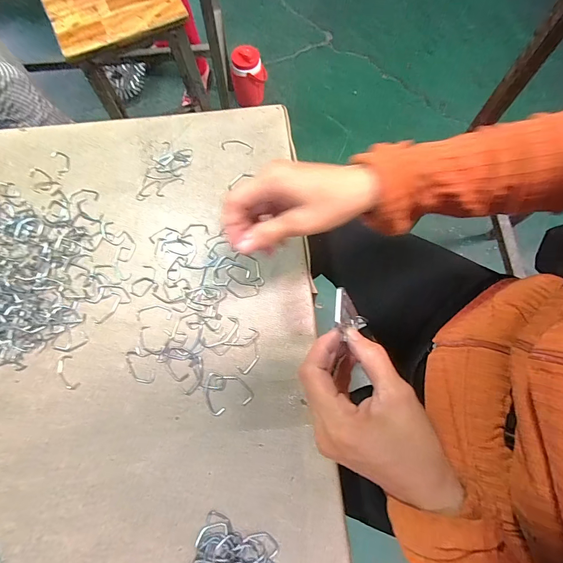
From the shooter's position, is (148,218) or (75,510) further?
(148,218)

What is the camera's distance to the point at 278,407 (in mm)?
334

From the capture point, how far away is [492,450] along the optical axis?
0.28 meters

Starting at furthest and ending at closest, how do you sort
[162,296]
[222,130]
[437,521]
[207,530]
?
[222,130]
[162,296]
[207,530]
[437,521]

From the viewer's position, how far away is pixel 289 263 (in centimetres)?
38.3

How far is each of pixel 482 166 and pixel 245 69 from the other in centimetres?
131.5

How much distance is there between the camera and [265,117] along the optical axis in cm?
45.1

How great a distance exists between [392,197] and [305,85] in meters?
1.54

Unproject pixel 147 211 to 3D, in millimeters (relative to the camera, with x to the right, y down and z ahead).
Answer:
(-167, -87, 408)

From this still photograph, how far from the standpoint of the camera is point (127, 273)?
381mm

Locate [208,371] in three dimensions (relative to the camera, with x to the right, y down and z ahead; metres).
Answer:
(-0.078, 0.095, 0.348)

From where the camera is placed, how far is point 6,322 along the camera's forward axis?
36.0 centimetres

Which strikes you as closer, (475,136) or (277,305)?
(475,136)

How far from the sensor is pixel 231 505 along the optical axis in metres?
0.31

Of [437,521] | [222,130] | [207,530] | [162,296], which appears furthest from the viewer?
[222,130]

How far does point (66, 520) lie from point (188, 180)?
1.251ft

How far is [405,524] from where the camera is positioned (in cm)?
20.8

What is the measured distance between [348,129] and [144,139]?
3.960 ft

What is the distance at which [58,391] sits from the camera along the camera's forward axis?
34.2 cm

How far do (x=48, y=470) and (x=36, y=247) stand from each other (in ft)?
0.80

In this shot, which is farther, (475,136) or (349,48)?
(349,48)

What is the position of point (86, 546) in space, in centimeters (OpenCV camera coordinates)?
(-17.9, 24.4, 30.1)

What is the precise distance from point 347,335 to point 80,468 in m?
0.29
